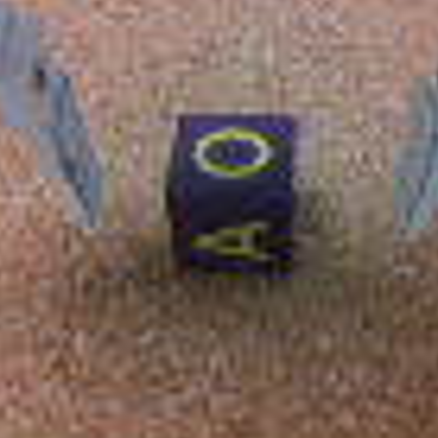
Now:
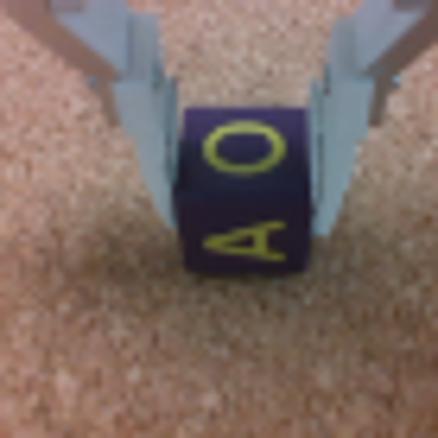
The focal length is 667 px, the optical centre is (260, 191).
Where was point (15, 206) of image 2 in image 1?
[37, 184]
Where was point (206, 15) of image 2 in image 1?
[217, 18]
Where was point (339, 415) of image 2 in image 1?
[338, 376]
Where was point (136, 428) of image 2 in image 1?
[148, 383]
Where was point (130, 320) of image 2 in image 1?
[143, 288]
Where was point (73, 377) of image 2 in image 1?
[90, 337]
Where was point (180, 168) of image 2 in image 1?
moved
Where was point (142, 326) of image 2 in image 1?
[155, 294]
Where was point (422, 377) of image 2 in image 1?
[415, 344]
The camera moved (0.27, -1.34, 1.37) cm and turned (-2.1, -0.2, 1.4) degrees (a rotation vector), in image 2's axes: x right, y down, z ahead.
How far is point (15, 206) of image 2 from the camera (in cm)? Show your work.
Same point in image 1: (37, 184)
Lens distortion: small
Corrected for the turn = (37, 184) rotated by (2.1, 0.2, -1.4) degrees = (39, 165)
Disparity in y = 165 − 206 = -41 px
Pixels from centre = 165 − 191 = -26 px
Depth = (focal length × move down − pixels from centre × move ahead) ÷ disparity = (667 × (-1.34) − (-26) × 1.37) ÷ (-41) = (-893.78 − (-35.62)) ÷ (-41) = -858.16 ÷ (-41) = 20.9 cm
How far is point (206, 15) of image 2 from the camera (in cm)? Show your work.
Same point in image 1: (217, 18)
Lens distortion: small
Corrected for the turn = (217, 18) rotated by (2.1, 0.2, -1.4) degrees = (214, -7)
Disparity in y = -7 − 15 = -22 px
Pixels from centre = -7 − 191 = -198 px
Depth = (focal length × move down − pixels from centre × move ahead) ÷ disparity = (667 × (-1.34) − (-198) × 1.37) ÷ (-22) = (-893.78 − (-271.26)) ÷ (-22) = -622.52 ÷ (-22) = 28.3 cm
